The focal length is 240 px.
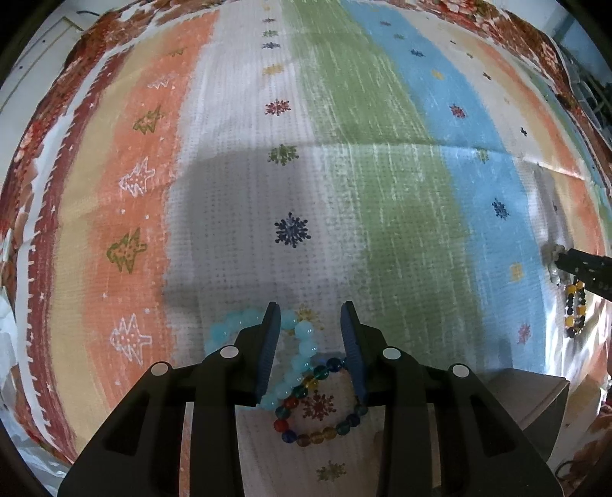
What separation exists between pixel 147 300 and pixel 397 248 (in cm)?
18.3

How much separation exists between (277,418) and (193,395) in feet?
0.297

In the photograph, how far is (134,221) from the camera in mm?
150

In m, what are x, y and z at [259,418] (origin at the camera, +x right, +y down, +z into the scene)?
(-0.034, 0.110, 0.124)

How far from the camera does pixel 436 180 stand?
0.169 m

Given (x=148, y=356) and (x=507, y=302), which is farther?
(x=507, y=302)

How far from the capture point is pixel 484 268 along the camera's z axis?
155 millimetres

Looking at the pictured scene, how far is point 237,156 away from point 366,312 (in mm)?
147

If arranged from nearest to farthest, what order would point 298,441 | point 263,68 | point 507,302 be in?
point 298,441 → point 507,302 → point 263,68

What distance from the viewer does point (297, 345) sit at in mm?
140

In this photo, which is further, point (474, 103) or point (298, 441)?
point (474, 103)

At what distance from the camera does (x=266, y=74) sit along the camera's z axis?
0.187 m

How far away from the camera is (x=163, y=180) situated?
0.159m

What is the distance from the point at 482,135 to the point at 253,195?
25.1 centimetres

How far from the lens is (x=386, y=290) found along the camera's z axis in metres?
0.151

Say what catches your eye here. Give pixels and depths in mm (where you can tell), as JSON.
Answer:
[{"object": "pale wall", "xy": [34, 50]}, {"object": "striped cloth", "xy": [344, 161], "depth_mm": 167}, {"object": "cardboard box", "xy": [536, 401]}]

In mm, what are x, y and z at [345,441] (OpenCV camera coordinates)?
(25, 132, 124)

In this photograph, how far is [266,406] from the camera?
0.418 ft
